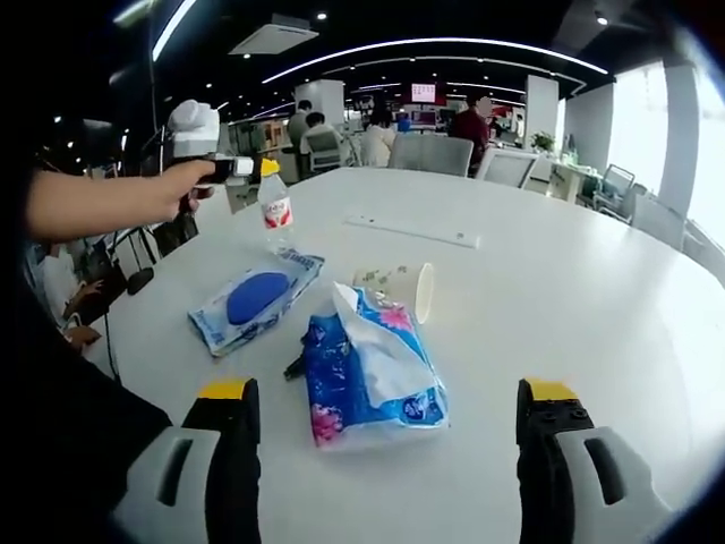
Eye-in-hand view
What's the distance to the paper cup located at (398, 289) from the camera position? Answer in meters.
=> 0.259
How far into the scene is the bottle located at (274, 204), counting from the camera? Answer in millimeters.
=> 374
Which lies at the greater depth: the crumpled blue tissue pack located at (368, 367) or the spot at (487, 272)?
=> spot at (487, 272)
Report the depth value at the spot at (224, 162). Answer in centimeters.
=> 23.9
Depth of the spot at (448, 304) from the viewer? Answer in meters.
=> 0.319
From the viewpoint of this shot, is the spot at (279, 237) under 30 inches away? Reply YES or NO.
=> YES.
